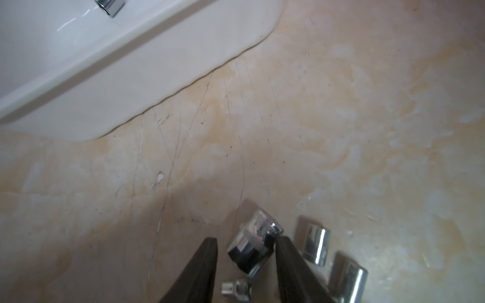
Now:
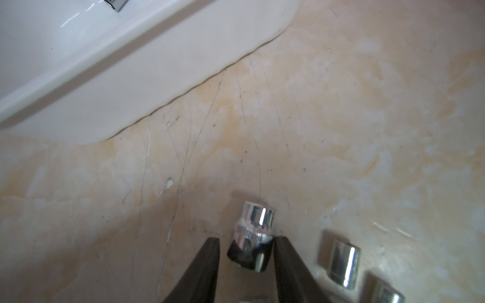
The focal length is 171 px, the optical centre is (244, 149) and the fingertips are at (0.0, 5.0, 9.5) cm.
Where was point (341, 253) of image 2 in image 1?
[313, 235]
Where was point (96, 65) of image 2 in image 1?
[91, 66]
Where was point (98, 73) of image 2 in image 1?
[92, 74]
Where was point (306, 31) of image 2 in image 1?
[286, 37]
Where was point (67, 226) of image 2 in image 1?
[62, 219]
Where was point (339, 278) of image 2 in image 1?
[312, 257]
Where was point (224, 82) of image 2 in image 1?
[212, 83]
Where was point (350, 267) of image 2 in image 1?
[321, 247]
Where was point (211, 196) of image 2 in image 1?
[198, 187]
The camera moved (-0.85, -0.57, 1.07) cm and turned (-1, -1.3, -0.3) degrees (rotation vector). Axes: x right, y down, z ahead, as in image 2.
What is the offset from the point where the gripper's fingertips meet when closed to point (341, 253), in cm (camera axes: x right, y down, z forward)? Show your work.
Match in image 1: (313, 235)
Lens distortion: small
Without the rotation = (313, 235) rotated by (1, 1.3, 0.3) degrees = (316, 232)
Parallax in x = 316 − 341 = -25 px
Pixels from centre = 316 − 244 = 72 px
Depth = (focal length × move right − pixels from centre × move ahead) / parallax = (171 × (-0.85) − 72 × 1.07) / (-25) = (-145.35 − 77.04) / (-25) = -222.39 / (-25) = 8.9 cm
Right of the camera ≈ 5.0 cm
Down from the camera ≈ 5.1 cm
Offset = (right, down, depth) − fingertips = (5.0, 5.1, 8.9) − (0.0, 5.0, 9.5) = (5.0, 0.1, -0.6) cm
Is that point where the fingertips would close? no
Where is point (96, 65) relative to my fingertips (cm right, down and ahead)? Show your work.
Match in image 1: (91, 66)
Lens distortion: small
Without the rotation = (91, 66) rotated by (1, 1.3, 0.3) degrees = (97, 63)
Parallax in y = 63 − 65 = -2 px, too small to triangulate
Depth ≈ 7.6 cm
Right of the camera ≈ -6.6 cm
Down from the camera ≈ -3.5 cm
Offset = (right, down, depth) − fingertips = (-6.6, -3.5, 7.6) − (0.0, 5.0, 9.5) = (-6.6, -8.5, -1.9) cm
Is that point where the fingertips would close? no
